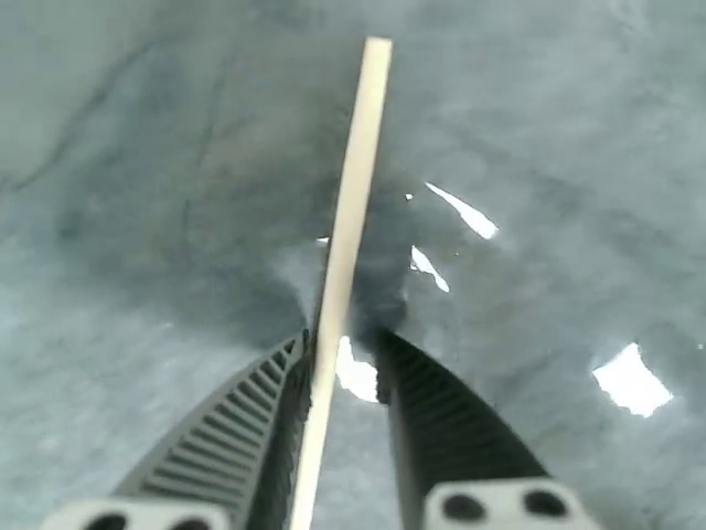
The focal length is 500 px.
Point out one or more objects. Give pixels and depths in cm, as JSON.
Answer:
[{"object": "wooden chopstick", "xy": [344, 232], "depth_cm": 10.8}]

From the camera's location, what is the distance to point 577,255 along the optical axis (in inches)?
4.58

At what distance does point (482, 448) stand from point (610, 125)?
0.069 meters

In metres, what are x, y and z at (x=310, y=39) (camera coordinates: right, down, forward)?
(-0.007, -0.041, 0.089)

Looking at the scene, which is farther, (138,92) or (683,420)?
(683,420)

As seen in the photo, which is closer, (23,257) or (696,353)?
(23,257)

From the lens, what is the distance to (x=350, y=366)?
4.90 inches

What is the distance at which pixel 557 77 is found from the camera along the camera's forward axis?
9.7 centimetres

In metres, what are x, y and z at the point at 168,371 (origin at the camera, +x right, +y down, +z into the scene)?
(-0.044, 0.025, 0.121)

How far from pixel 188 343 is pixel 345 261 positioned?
0.139ft

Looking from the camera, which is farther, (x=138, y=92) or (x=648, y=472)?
(x=648, y=472)

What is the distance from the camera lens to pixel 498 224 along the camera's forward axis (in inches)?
4.35

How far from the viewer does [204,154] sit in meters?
0.097

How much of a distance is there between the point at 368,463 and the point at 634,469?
8.5cm

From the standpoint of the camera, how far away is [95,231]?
0.336 feet

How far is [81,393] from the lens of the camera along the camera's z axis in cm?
12.1

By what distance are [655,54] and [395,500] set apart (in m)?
0.133

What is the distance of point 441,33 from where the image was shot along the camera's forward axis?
91 mm
